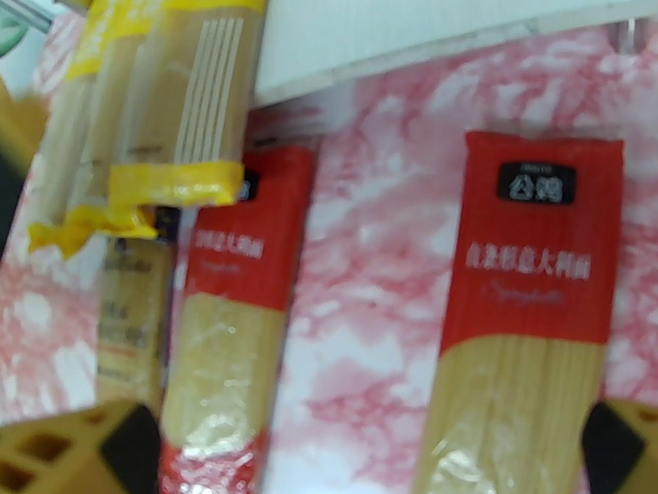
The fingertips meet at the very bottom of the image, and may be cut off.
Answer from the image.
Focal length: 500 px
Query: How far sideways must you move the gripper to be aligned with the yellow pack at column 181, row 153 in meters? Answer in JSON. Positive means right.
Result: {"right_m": -0.11}
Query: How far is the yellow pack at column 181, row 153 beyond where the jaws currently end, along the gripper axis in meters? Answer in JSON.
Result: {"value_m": 0.18}
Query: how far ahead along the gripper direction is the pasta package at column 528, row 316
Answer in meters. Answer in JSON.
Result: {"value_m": 0.11}
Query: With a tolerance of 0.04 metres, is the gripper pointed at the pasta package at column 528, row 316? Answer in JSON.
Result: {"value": false}
